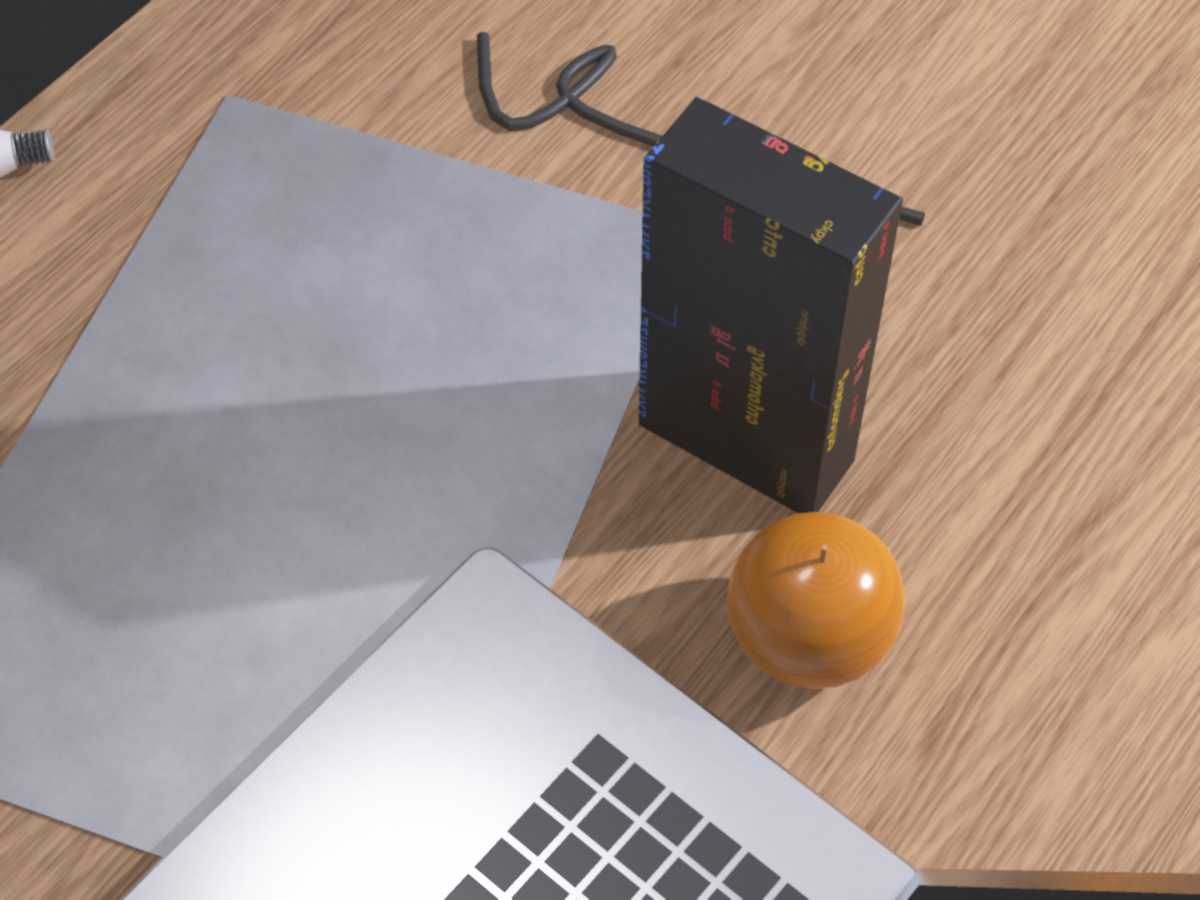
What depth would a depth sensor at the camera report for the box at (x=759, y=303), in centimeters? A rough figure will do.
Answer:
79 cm
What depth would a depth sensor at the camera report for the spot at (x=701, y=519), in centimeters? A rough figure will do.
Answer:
89 cm
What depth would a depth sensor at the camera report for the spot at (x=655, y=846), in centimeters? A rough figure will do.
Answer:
80 cm
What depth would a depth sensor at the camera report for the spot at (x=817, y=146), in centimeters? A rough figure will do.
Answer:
100 cm
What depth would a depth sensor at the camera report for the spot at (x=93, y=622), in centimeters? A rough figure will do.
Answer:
87 cm
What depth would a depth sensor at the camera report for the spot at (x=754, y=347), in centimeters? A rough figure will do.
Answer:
82 cm
